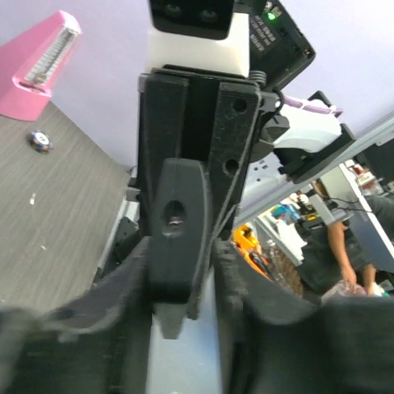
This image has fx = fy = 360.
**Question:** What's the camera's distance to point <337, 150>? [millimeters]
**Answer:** 513 mm.

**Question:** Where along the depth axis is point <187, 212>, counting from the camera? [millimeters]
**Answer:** 94 mm.

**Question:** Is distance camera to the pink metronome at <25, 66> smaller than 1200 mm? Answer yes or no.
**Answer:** Yes.

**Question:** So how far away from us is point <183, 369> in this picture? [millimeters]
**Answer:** 640 mm.

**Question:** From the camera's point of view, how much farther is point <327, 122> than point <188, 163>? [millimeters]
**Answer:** 381 mm.

